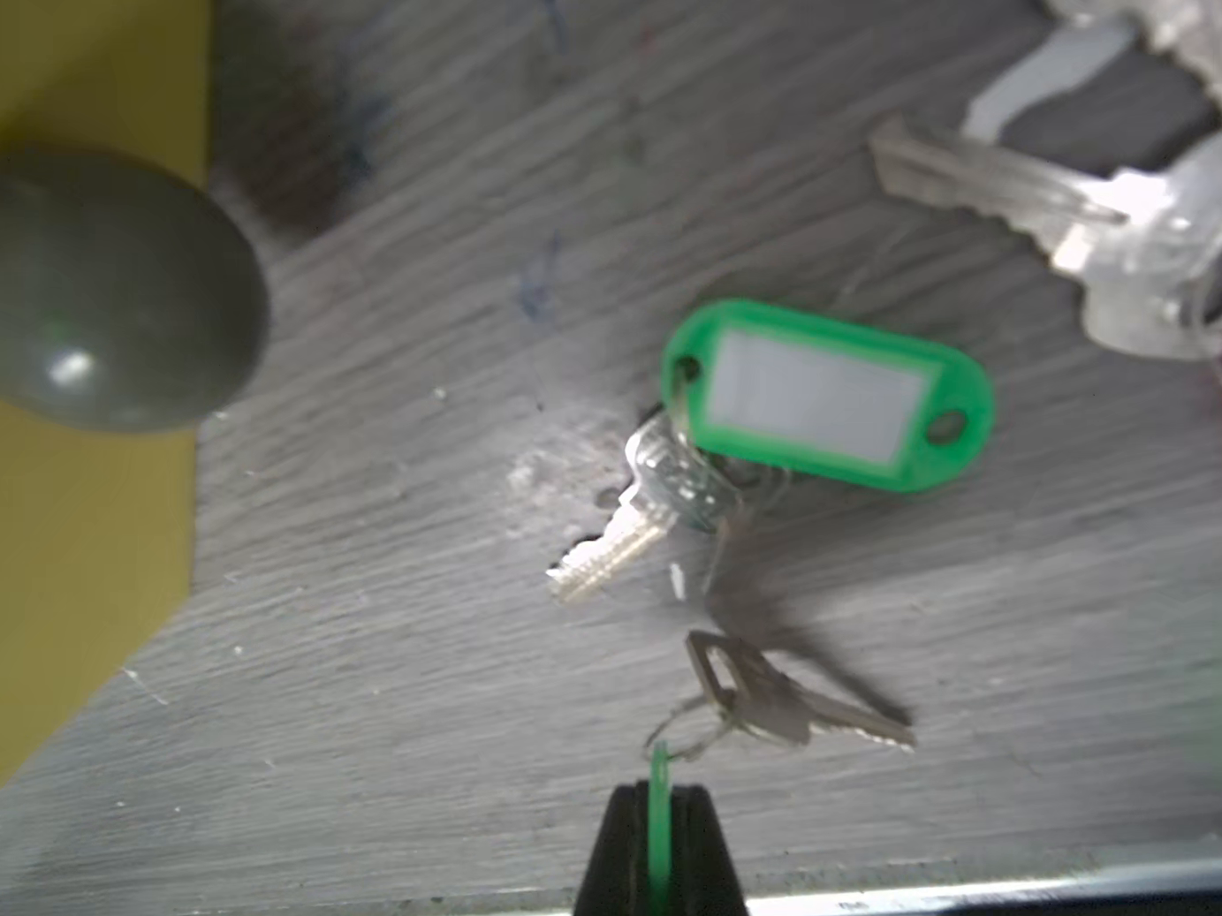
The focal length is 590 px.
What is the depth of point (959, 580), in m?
0.10
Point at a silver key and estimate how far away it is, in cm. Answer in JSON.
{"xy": [1142, 234], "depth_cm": 7.2}
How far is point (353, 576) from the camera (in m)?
0.12
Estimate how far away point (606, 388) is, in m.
0.09
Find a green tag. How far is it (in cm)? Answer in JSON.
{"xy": [806, 392], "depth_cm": 8.6}
